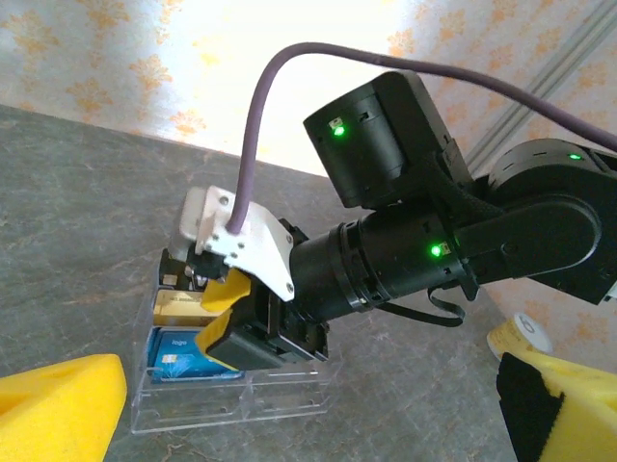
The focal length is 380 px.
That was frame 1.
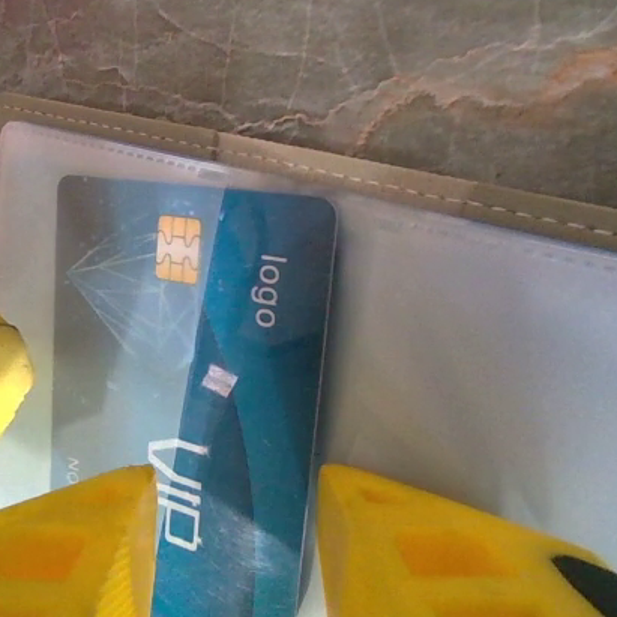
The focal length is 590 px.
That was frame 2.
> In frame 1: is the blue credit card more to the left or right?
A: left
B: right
A
